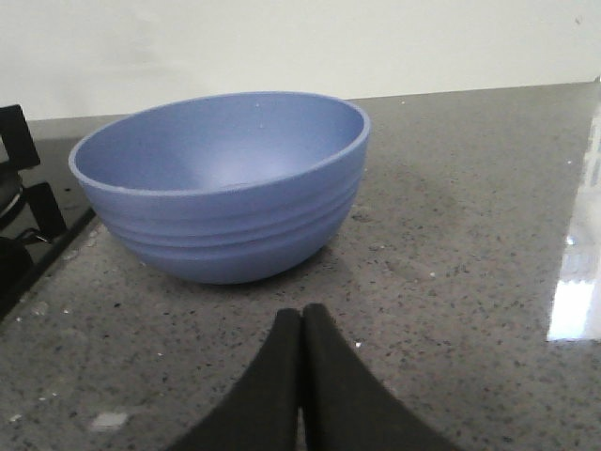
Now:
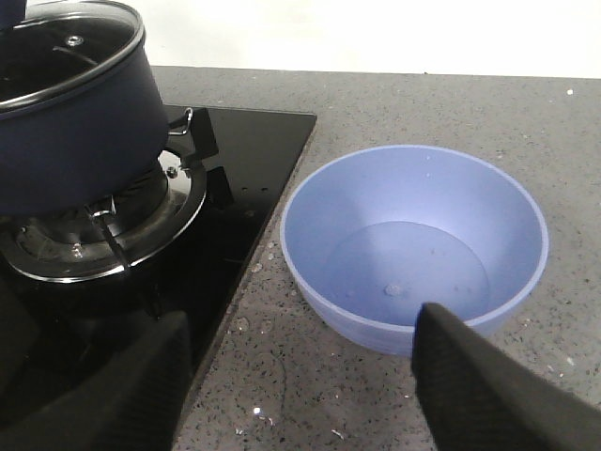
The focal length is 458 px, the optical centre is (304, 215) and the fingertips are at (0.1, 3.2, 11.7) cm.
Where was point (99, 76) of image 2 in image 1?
out of view
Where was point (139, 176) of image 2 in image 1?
out of view
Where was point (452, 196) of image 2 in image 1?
[285, 137]
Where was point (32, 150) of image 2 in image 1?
out of view
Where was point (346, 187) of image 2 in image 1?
[168, 140]
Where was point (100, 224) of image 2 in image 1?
out of view
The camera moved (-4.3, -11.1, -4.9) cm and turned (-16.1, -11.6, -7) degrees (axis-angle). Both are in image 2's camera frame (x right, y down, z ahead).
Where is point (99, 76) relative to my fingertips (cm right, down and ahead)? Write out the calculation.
Same point in image 1: out of view, so can't triangulate
Estimated depth ~ 27.5 cm
Right of the camera = (x - centre x) * depth / focal length = (99 - 304) * 27.5 / 458 = -12.3 cm
Down from the camera = (y - centre y) * depth / focal length = (76 - 215) * 27.5 / 458 = -8.3 cm
From the fingertips = (right, down, depth) - fingertips = (-12.3, -8.3, 27.5) - (0.1, 3.2, 11.7) = (-12.4, -11.5, 15.8) cm
Is that point where the fingertips would close? no
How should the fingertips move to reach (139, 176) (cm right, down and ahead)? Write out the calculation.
Same point in image 1: out of view, so can't triangulate
Estimated depth ~ 33.4 cm
Right of the camera = (x - centre x) * depth / focal length = (139 - 304) * 33.4 / 458 = -12.0 cm
Down from the camera = (y - centre y) * depth / focal length = (176 - 215) * 33.4 / 458 = -2.8 cm
From the fingertips = (right, down, depth) - fingertips = (-12.0, -2.8, 33.4) - (0.1, 3.2, 11.7) = (-12.1, -6.0, 21.7) cm
Is that point where the fingertips would close? no
